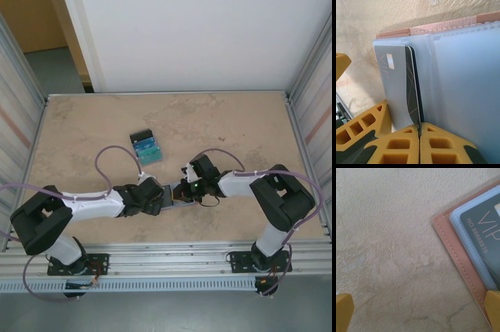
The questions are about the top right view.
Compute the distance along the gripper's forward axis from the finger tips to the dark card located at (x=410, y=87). Roughly 9 millimeters ahead of the tips.
